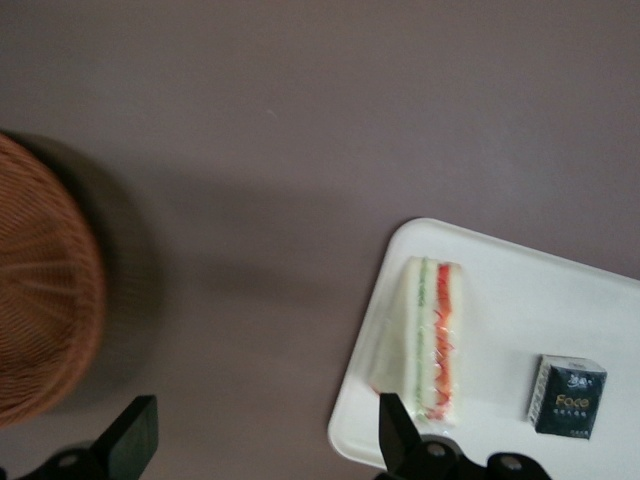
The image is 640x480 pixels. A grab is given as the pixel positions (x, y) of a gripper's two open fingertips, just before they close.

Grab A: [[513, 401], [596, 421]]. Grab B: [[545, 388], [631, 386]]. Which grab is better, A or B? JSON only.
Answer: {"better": "A", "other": "finger_hits_object"}

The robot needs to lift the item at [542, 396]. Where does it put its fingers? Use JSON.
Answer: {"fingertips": [[527, 356], [607, 367]]}

